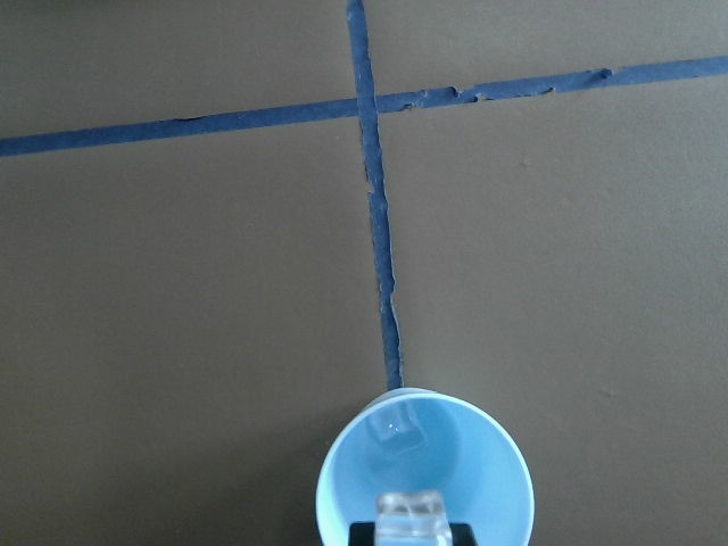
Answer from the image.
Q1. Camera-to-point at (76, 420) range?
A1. 274 mm

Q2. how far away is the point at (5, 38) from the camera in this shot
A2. 288 mm

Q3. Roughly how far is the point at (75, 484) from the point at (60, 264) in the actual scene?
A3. 115 mm

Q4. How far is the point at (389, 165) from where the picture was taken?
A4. 279 mm

